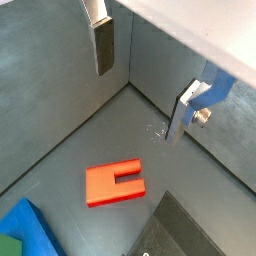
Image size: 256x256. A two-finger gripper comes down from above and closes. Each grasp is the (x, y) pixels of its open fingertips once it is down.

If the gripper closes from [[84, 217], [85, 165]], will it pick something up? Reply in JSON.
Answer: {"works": false, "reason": "off_balance"}

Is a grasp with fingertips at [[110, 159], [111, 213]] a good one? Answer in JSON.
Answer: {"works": true}

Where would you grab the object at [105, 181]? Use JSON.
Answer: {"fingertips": [[112, 160], [118, 210]]}

